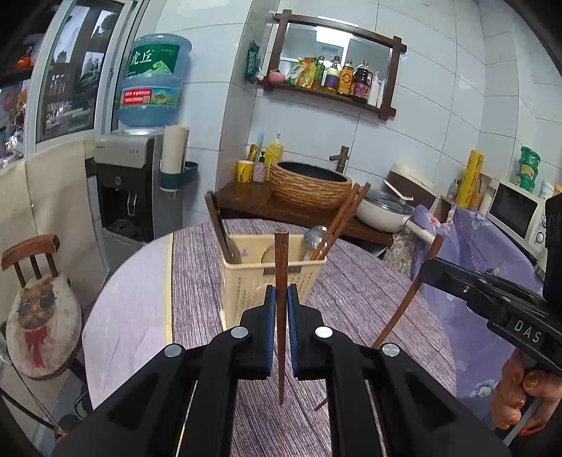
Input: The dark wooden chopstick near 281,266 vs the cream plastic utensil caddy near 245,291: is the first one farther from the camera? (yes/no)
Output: No
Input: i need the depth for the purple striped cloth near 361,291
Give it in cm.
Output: Its depth is about 48.5cm.
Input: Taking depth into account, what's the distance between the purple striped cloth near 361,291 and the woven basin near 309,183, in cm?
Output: ~46.7cm
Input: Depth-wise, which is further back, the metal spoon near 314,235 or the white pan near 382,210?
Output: The white pan is further away.
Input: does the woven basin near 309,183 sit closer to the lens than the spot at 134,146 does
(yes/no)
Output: No
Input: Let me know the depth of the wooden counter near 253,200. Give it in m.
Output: 0.877m from the camera.
